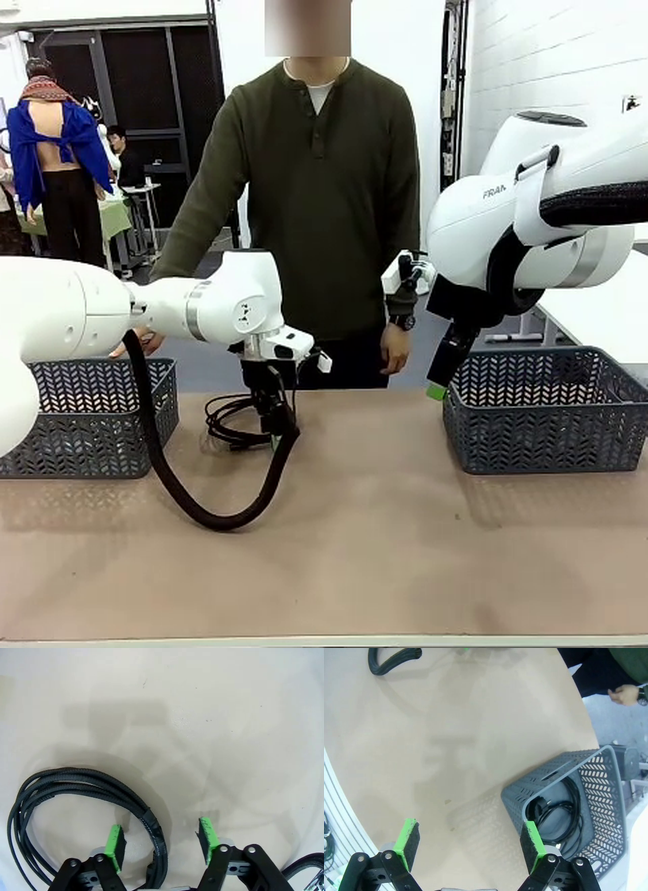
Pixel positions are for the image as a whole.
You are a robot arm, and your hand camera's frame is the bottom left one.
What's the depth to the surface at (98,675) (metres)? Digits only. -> 0.116
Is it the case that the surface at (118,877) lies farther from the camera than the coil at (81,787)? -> no
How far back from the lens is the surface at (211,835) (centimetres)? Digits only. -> 11.5
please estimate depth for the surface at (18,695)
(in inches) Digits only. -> 4.4
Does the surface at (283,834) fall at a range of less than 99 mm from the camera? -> no
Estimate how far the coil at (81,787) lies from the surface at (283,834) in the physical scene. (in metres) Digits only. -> 0.226
